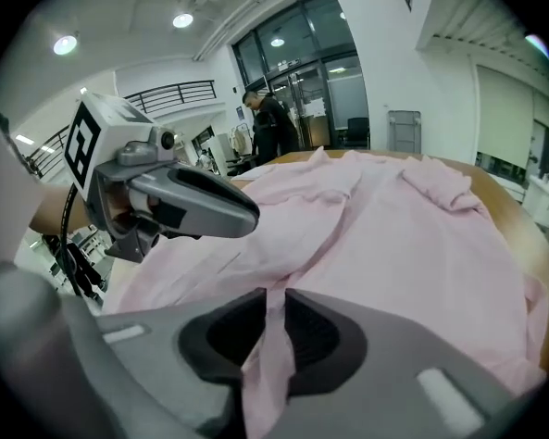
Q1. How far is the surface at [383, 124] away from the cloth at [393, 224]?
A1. 346.0 cm

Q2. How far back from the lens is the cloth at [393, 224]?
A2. 15.2 cm

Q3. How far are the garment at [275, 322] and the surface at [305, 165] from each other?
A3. 43.6 cm

